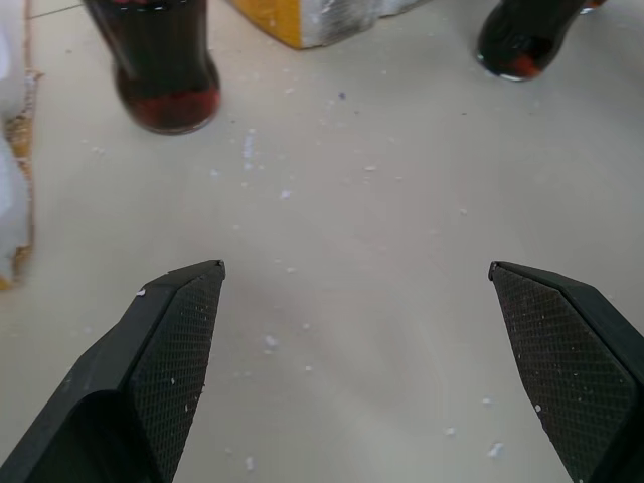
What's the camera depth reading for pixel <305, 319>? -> Approx. 7.2 inches
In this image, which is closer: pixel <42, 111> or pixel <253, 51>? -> Pixel <42, 111>
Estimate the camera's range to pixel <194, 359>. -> Approx. 3.2 inches
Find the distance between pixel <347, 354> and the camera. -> Approx. 7.0 inches
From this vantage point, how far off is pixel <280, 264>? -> Approx. 7.7 inches
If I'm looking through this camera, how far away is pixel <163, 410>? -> Approx. 2.6 inches
